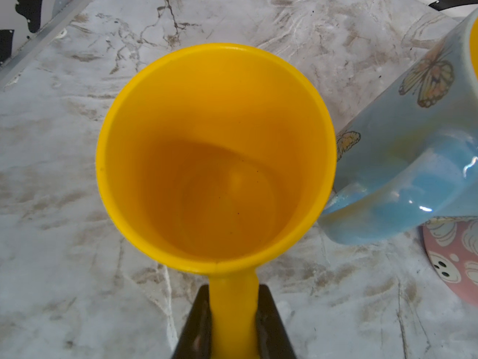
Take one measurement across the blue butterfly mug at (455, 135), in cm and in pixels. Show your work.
Physical size ≈ 7.7 cm
Edge pixels: (440, 41), (469, 215)
Size in the image = sqrt((469 - 440)^2 + (215 - 41)^2) = 176 px
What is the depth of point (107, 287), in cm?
15.5
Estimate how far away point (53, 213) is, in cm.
16.5
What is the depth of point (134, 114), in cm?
9.5
